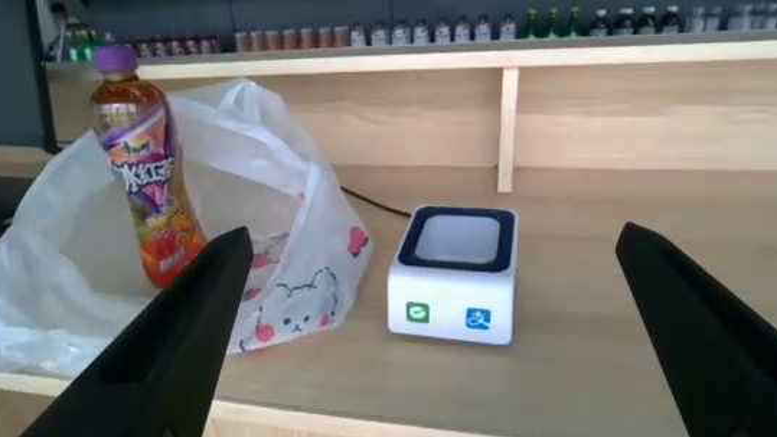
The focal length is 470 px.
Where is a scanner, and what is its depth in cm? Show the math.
Location: (454, 274)
Opposite edges: (389, 271), (515, 277)
Size in pixels = √((515 - 389)² + (277 - 271)²) = 126 px
Physical size ≈ 9.4 cm
Distance from the camera = focal length × physical size / size in pixels = 470 × 9.4 / 126 = 35.1 cm
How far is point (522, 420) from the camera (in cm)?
30.3
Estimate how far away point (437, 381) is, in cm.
33.6
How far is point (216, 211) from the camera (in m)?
0.57
